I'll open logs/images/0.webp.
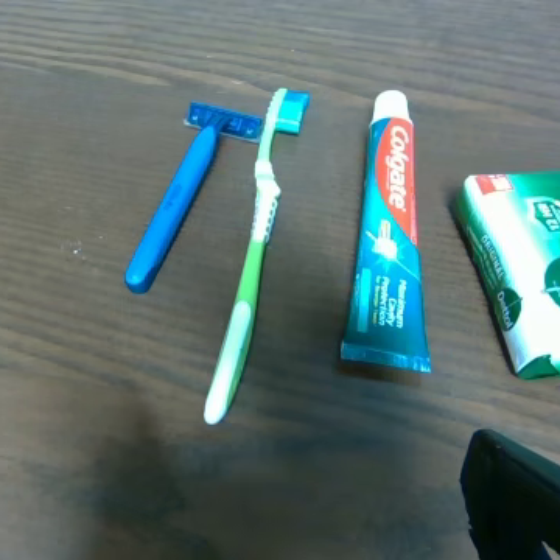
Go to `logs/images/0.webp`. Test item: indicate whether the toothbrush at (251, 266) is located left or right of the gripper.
right
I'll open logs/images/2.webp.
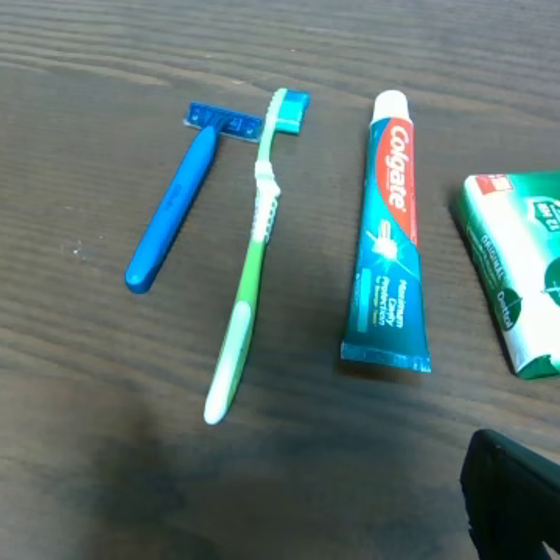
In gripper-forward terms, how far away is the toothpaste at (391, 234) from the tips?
~5.1 in
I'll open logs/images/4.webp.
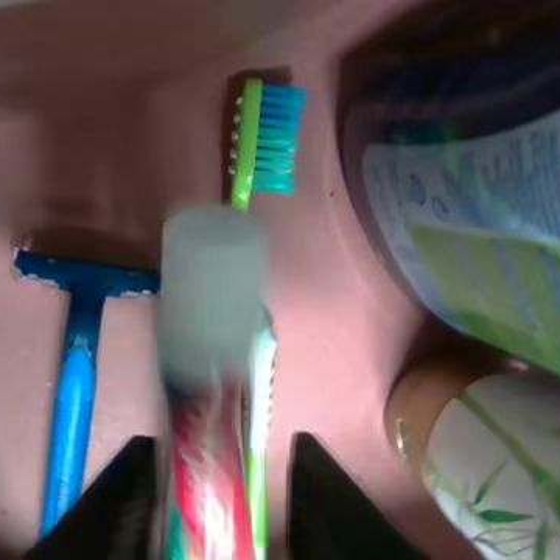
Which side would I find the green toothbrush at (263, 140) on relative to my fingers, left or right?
right
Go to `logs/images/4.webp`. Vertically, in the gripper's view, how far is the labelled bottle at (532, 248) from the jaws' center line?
up: 1.5 in
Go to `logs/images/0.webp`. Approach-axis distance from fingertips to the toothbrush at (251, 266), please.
~5.1 in
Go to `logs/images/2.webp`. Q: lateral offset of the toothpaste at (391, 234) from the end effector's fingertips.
right: 3.0 in
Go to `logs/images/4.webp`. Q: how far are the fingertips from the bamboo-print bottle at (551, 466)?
~3.0 in
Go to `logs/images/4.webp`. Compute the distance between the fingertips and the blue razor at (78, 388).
~2.5 in
